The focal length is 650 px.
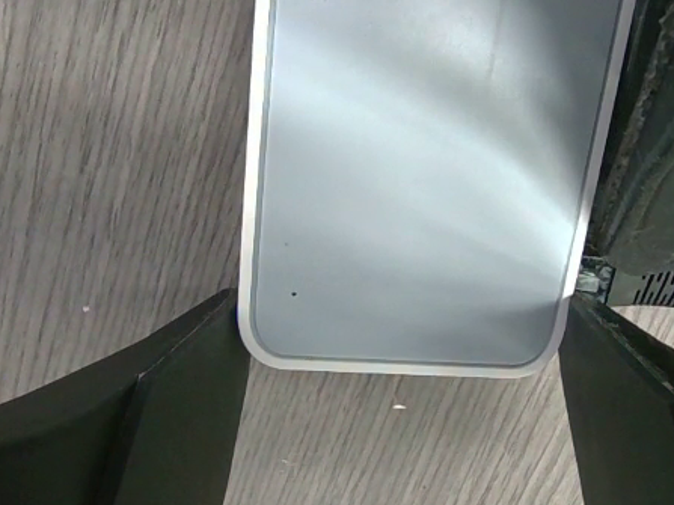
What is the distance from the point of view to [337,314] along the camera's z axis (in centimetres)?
13.3

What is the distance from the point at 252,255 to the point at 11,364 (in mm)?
71

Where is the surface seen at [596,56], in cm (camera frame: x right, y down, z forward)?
(4.8, -3.6, 11.5)

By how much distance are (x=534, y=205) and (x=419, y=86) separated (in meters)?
0.033

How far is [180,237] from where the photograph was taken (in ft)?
0.493

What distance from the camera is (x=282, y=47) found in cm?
11.4

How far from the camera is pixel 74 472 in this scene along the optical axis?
0.077 meters

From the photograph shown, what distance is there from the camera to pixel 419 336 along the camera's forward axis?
0.135 meters

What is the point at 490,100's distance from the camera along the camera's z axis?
0.117 metres

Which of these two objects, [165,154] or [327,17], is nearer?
[327,17]

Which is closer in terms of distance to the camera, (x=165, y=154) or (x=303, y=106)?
(x=303, y=106)

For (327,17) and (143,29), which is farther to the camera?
(143,29)

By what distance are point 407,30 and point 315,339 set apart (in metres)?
0.063

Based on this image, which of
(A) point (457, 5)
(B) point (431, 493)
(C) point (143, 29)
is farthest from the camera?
(B) point (431, 493)

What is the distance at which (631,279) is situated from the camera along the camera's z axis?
0.478 ft

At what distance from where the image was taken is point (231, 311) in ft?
0.445

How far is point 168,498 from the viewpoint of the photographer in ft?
0.341

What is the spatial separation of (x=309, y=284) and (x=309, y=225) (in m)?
0.012

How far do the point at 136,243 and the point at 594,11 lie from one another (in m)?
0.107

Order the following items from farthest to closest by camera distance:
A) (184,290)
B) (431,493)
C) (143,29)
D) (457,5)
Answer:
(431,493), (184,290), (143,29), (457,5)

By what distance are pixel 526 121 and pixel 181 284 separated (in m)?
0.085

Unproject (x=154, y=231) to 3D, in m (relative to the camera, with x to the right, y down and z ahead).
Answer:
(-0.040, -0.005, 0.150)

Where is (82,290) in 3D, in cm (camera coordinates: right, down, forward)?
(-5.6, 0.8, 15.4)
